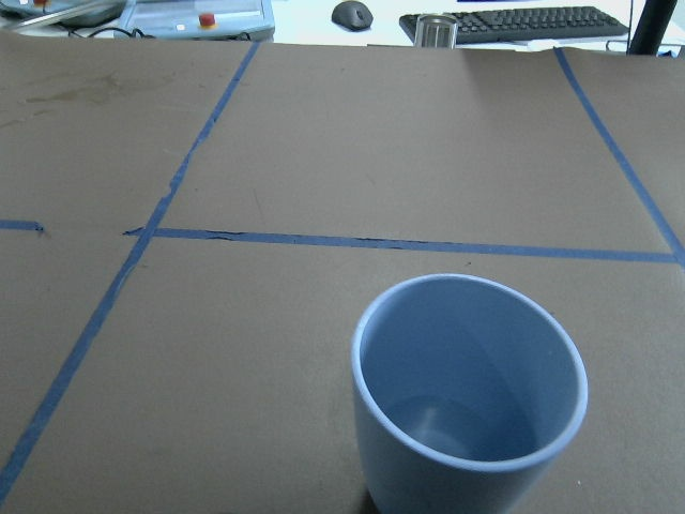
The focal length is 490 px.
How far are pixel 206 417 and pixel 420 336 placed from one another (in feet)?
0.42

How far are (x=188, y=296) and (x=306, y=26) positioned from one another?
0.86m

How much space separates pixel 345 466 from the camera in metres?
0.24

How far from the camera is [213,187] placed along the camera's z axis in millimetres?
423

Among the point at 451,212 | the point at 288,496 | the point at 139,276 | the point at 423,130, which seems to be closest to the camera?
the point at 288,496

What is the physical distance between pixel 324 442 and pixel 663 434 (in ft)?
0.58

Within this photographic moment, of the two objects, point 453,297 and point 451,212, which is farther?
point 451,212

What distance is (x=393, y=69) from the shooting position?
24.14 inches

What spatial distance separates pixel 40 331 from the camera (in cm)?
30.6

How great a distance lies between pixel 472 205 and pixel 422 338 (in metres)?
0.22

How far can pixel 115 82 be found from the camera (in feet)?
1.90

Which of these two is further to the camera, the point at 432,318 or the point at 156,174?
the point at 156,174

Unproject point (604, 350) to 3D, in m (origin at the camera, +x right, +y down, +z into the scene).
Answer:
(0.157, 0.058, 0.299)

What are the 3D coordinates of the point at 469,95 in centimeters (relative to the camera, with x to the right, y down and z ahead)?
(14.2, -18.0, 55.9)

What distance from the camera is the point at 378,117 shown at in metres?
0.52

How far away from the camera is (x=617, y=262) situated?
1.169 feet

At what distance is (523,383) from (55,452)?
22.9 centimetres

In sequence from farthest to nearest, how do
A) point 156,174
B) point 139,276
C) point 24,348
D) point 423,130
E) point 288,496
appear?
point 423,130
point 156,174
point 139,276
point 24,348
point 288,496

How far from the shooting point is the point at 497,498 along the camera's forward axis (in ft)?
0.49

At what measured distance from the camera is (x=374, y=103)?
1.785 feet

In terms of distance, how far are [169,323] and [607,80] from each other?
569 mm

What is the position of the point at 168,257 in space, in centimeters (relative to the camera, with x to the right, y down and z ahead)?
(-12.7, 0.2, 35.8)

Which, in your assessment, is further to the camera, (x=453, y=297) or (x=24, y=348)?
(x=24, y=348)
